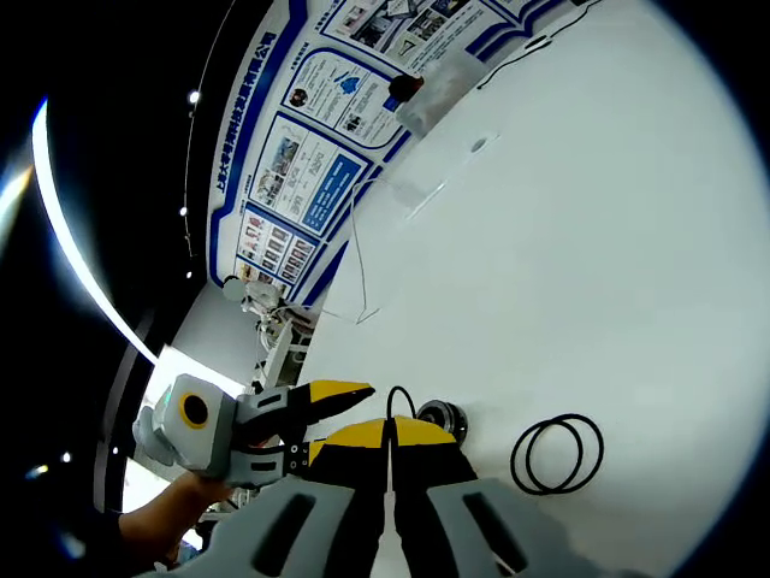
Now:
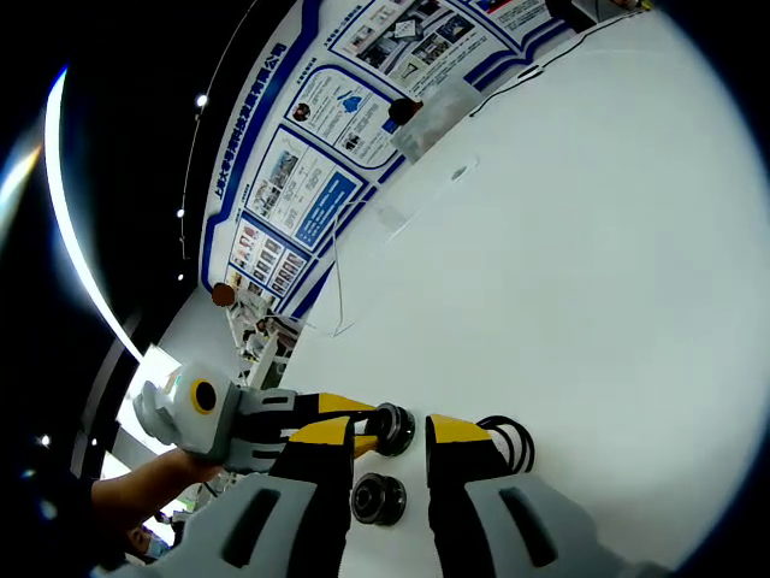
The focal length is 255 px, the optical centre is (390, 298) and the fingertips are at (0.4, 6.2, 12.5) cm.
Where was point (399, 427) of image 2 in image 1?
[453, 425]
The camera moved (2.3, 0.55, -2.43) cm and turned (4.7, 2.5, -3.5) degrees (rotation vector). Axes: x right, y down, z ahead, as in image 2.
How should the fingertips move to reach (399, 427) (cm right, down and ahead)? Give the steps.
In image 1: (453, 425)
Lens distortion: too large to triangulate
Estimated depth: about 16.8 cm
Right of the camera: about 0.7 cm
Down from the camera: about 9.3 cm
Offset = (right, down, depth) - fingertips = (0.7, 9.3, 16.8) - (0.4, 6.2, 12.5) = (0.3, 3.1, 4.3) cm
Would the fingertips close on that exact spot? no
